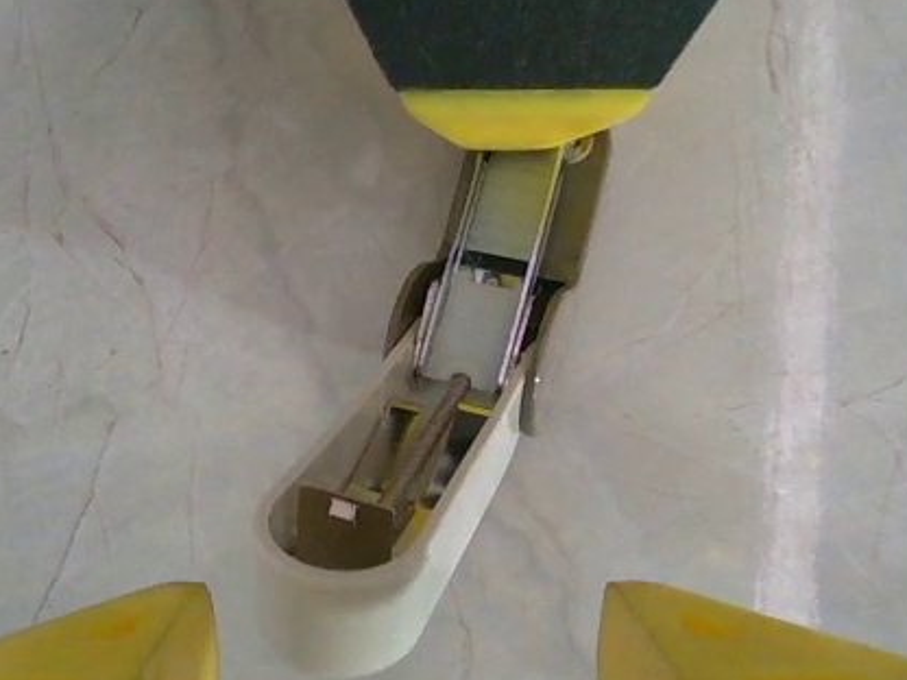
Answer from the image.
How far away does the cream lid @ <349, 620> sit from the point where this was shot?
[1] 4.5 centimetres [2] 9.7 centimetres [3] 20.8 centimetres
2

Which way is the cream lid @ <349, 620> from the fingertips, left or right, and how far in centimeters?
Left: 0.7 centimetres

